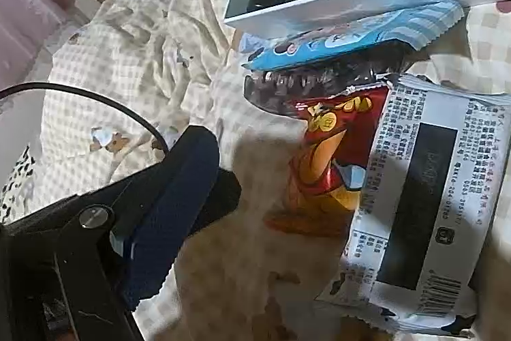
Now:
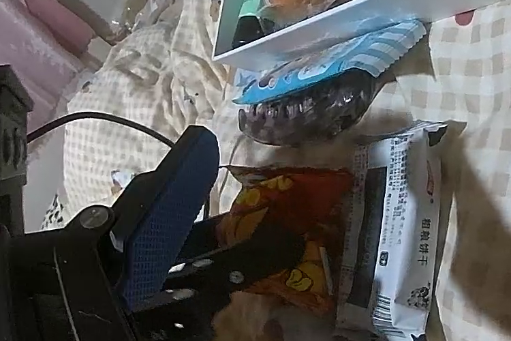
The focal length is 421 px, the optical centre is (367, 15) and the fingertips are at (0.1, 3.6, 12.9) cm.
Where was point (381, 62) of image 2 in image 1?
[424, 36]
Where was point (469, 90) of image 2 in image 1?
[510, 77]
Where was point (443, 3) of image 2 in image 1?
out of view
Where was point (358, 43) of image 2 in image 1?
[394, 17]
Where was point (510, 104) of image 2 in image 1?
out of view
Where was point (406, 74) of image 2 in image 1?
[441, 54]
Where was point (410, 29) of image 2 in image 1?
[450, 9]
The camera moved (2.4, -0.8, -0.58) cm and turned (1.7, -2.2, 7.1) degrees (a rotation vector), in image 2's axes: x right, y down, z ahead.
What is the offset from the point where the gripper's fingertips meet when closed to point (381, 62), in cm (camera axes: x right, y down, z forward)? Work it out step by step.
In image 1: (424, 36)
Lens distortion: small
Corrected for the turn = (424, 36) rotated by (-1.7, 2.2, -7.1) degrees = (444, 40)
Parallax in x = 444 − 381 = 63 px
Pixels from centre = 444 − 367 = 77 px
Depth = (focal length × move right − pixels from centre × move ahead) ÷ parallax = (421 × 2.4 − 77 × (-0.58)) ÷ 63 = (1010.4 − (-44.66)) ÷ 63 = 1055.06 ÷ 63 = 16.7 cm
Right of the camera = (x − centre x) × depth ÷ focal length = (381 − 367) × 16.7 ÷ 421 = 0.6 cm
Down from the camera = (y − centre y) × depth ÷ focal length = (62 − 15) × 16.7 ÷ 421 = 1.9 cm
Offset = (right, down, depth) − fingertips = (0.6, 1.9, 16.7) − (0.1, 3.6, 12.9) = (0.5, -1.7, 3.8) cm
Between the fingers? no
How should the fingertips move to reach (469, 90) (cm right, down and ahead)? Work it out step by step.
In image 1: (510, 77)
Lens distortion: small
Corrected for the turn = (510, 77) rotated by (-1.7, 2.2, -7.1) degrees = (536, 71)
Parallax in x = 536 − 469 = 67 px
Pixels from centre = 536 − 367 = 169 px
Depth = (focal length × move right − pixels from centre × move ahead) ÷ parallax = (421 × 2.4 − 169 × (-0.58)) ÷ 67 = (1010.4 − (-98.02)) ÷ 67 = 1108.42 ÷ 67 = 16.5 cm
Right of the camera ≈ 4.2 cm
Down from the camera ≈ 3.0 cm
Offset = (right, down, depth) − fingertips = (4.2, 3.0, 16.5) − (0.1, 3.6, 12.9) = (4.1, -0.6, 3.6) cm
Between the fingers? no
